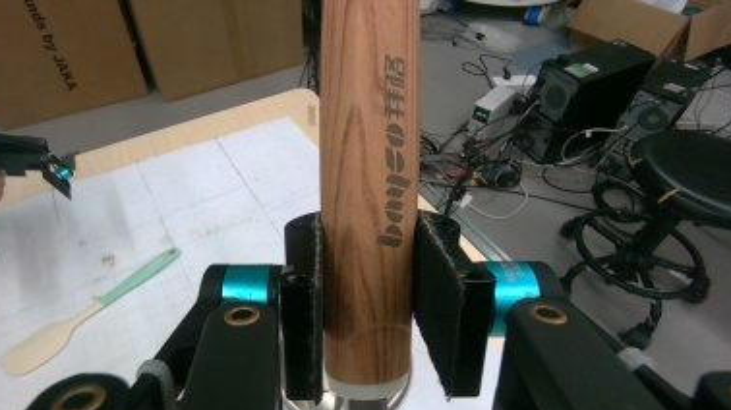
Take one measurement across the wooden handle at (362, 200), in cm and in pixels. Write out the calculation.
Actual span ≈ 2.1 cm
Edge pixels: (321, 200), (414, 200)
Span in pixels = 414 − 321 = 93 px
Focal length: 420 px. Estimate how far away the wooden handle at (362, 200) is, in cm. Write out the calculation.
Distance from the camera = focal length × actual span ÷ span in pixels = 420 × 2.1 ÷ 93 = 9.5 cm
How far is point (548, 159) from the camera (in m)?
1.580
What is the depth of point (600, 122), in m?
1.497
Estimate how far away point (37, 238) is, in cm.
54.7
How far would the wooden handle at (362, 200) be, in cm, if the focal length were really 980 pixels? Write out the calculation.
Distance from the camera = focal length × actual span ÷ span in pixels = 980 × 2.1 ÷ 93 = 22.1 cm
